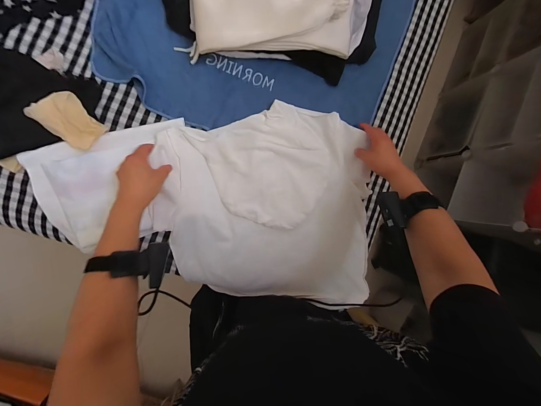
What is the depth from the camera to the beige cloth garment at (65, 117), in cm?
46.0
